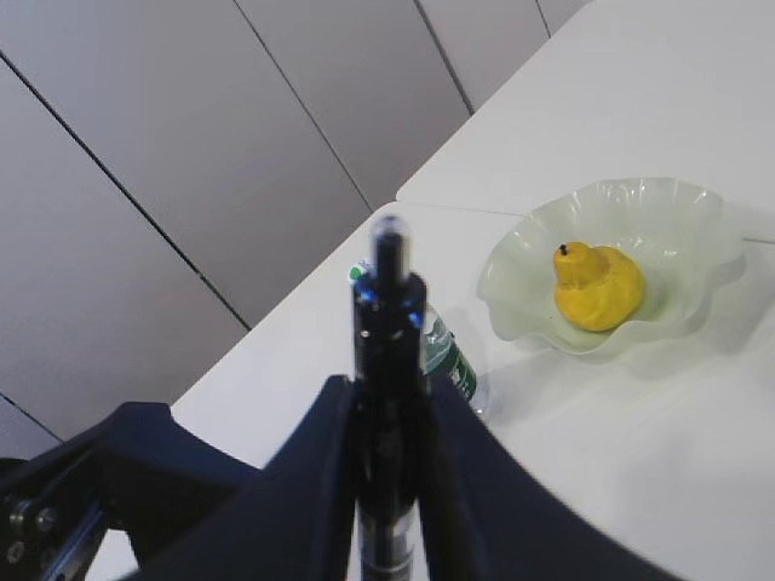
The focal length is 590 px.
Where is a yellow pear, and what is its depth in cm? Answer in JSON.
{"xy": [598, 289], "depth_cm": 49.4}
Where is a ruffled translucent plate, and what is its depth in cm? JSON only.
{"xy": [666, 223], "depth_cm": 55.5}
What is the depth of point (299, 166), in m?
1.20
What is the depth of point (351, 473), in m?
0.10
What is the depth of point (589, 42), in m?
1.02
